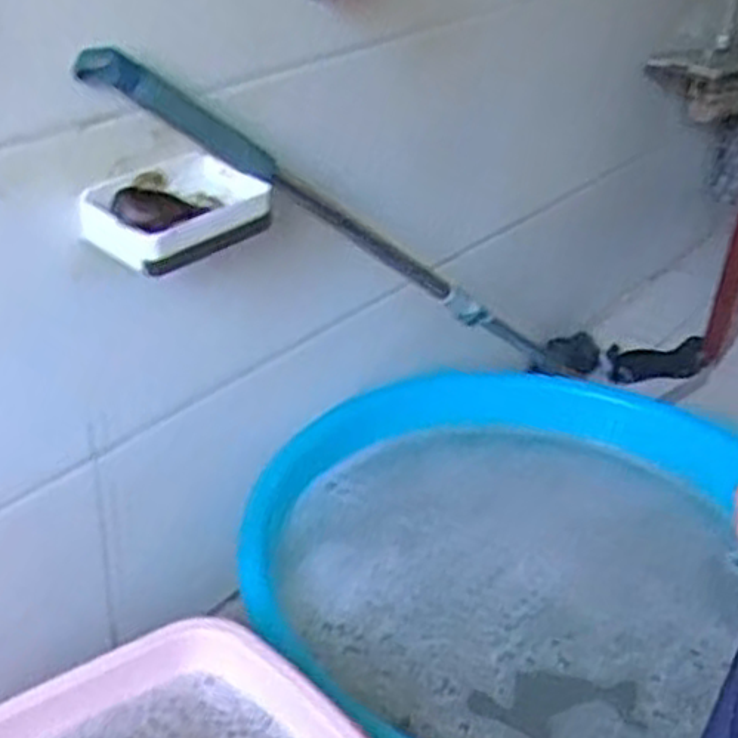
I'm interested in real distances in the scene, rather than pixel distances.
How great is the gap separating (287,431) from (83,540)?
28.0 cm

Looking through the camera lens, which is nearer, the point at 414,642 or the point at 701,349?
the point at 414,642

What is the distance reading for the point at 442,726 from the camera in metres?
0.883

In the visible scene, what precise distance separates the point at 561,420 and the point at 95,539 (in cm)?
58.2

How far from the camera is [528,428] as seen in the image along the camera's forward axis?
1260mm

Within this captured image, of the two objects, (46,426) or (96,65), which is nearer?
(96,65)

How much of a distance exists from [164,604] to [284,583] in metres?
0.182

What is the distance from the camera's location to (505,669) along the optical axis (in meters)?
0.944

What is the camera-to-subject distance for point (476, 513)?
111.3cm

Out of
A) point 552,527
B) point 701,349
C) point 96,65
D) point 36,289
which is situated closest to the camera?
point 96,65

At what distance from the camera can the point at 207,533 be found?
1.132 meters

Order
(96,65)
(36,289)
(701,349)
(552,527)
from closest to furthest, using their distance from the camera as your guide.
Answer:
1. (96,65)
2. (36,289)
3. (552,527)
4. (701,349)

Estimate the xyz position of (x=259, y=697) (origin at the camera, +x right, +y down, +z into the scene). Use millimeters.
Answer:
(-87, 260, 809)

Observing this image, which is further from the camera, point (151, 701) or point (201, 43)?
point (201, 43)

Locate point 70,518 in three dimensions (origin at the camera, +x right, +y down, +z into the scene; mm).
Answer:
(-277, 138, 946)

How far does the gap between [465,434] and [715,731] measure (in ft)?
1.969

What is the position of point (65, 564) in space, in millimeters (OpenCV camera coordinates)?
(-286, 185, 965)

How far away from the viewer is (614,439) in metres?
1.236

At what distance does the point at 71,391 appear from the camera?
2.801ft

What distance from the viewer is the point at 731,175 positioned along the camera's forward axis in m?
1.953

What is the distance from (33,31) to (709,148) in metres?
1.415

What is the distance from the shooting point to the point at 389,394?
1.215 meters

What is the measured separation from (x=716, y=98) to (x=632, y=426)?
0.736 meters
